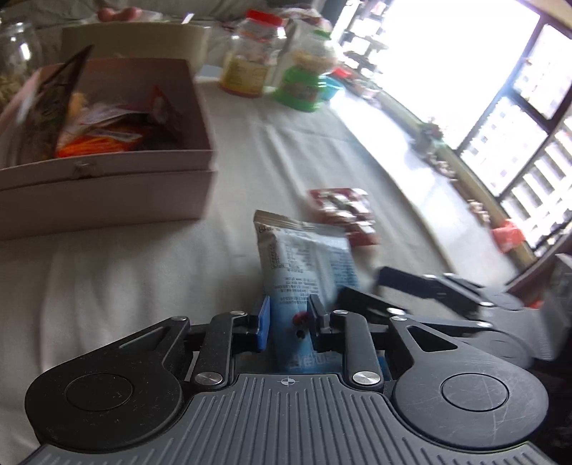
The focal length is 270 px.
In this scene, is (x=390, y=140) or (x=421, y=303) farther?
(x=390, y=140)

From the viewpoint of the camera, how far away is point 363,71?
2905 mm

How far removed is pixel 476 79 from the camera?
1821 mm

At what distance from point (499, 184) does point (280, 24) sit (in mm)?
2711

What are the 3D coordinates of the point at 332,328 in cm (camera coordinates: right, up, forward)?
(1.8, -3.6, 9.9)

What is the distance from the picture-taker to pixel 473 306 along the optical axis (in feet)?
0.53

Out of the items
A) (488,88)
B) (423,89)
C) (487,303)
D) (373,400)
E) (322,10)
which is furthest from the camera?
(423,89)

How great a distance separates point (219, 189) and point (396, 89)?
3270mm

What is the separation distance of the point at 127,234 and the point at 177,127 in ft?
0.46

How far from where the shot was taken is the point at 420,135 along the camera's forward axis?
2.27 m

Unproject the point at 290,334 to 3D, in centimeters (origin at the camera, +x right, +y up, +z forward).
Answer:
(0.2, -5.3, 13.8)

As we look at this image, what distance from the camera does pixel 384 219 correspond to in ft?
1.01

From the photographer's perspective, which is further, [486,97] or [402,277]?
[486,97]

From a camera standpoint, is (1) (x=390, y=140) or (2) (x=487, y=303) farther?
(1) (x=390, y=140)

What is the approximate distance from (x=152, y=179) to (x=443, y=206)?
2.10m

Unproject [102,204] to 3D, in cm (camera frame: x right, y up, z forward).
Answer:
(-12.6, 2.2, 15.0)

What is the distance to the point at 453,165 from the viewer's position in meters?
2.23

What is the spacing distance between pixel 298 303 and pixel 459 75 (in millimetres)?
3057

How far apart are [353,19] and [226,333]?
3792 mm

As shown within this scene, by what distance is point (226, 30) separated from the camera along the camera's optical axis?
1.22 meters

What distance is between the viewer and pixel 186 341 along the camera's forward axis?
0.09 metres

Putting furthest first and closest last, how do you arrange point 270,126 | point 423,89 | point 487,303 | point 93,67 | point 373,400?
point 423,89, point 270,126, point 93,67, point 487,303, point 373,400

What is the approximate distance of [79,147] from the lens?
15.6 centimetres
